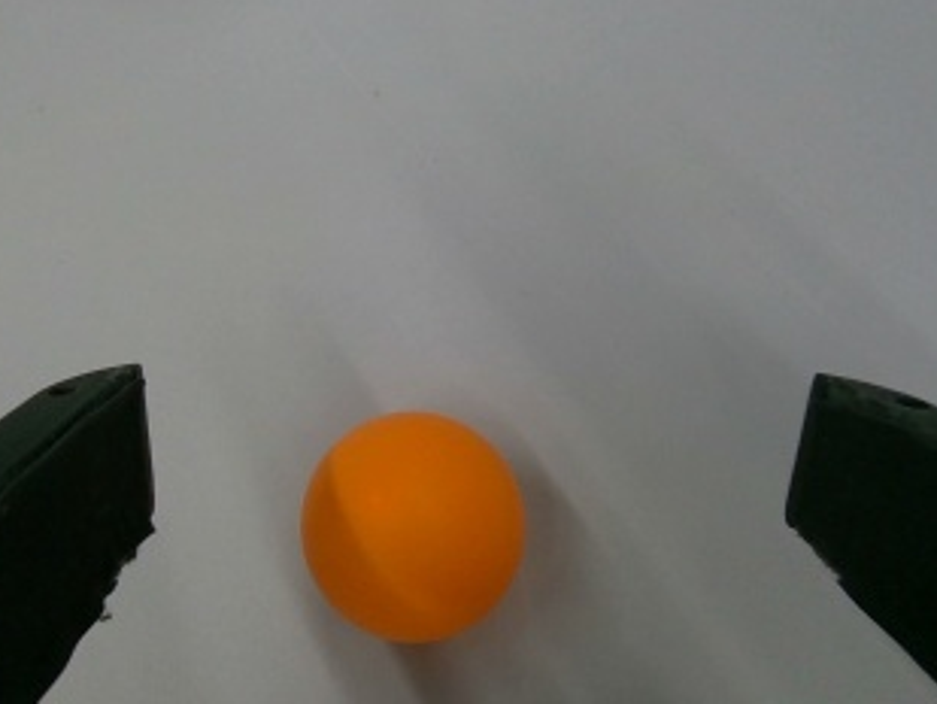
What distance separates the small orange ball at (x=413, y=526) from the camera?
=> The small orange ball at (x=413, y=526) sits about 10.9 cm away.
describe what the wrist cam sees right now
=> A smooth orange ball sits on a plain whitish-grey surface, toward the bottom of the view and a bit left of center. Two dark gripper fingers come in from the left and right edges, open with the ball between them. Soft shadows run diagonally across the surface.
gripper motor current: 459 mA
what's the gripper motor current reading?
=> The gripper motor current is 459 mA.
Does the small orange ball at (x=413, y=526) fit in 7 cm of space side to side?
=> yes
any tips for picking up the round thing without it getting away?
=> Center the jaws around it and close slowly with light force so it doesn't roll away.
